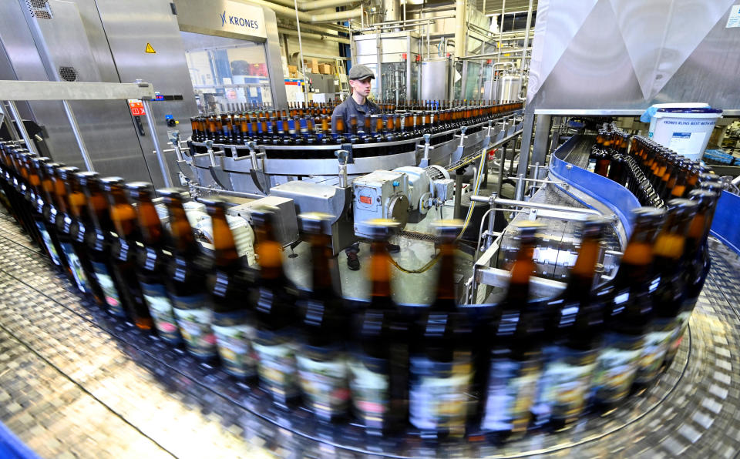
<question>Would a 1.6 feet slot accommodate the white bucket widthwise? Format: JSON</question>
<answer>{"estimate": true}</answer>
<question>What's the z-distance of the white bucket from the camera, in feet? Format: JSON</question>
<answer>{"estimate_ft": 5.5}</answer>
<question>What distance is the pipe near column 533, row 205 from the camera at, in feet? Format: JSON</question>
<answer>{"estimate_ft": 4.4}</answer>
